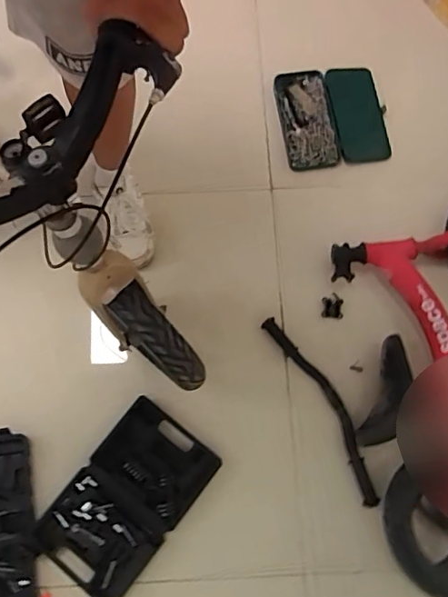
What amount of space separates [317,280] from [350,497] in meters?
0.44

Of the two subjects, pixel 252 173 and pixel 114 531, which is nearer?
pixel 114 531

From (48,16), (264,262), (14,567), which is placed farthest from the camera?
(264,262)

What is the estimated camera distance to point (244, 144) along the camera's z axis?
1211 millimetres

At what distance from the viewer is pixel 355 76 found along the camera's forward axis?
123.3cm

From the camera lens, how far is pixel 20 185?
0.50 m

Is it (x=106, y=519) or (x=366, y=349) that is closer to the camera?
(x=106, y=519)

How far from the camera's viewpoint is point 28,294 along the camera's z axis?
3.458 feet

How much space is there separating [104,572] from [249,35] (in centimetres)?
123.6

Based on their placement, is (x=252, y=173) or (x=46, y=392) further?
(x=252, y=173)

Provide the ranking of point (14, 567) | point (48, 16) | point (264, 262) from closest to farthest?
point (48, 16) < point (14, 567) < point (264, 262)

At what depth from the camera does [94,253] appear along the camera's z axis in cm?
71.8

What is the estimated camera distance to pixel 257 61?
1.25m

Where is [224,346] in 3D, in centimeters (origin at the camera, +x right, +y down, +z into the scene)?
(0.0, 10.5, 114.0)

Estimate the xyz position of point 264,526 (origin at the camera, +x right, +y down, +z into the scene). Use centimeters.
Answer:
(8.0, 44.9, 103.2)

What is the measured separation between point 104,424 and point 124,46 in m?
0.73

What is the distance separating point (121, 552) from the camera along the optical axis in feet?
3.20

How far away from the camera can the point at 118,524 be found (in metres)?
0.99

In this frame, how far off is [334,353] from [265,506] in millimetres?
338

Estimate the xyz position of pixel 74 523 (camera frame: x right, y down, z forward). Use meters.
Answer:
(-0.283, 0.427, 0.980)

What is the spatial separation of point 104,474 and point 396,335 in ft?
2.09

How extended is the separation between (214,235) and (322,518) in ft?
2.09

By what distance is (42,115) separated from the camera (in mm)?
915
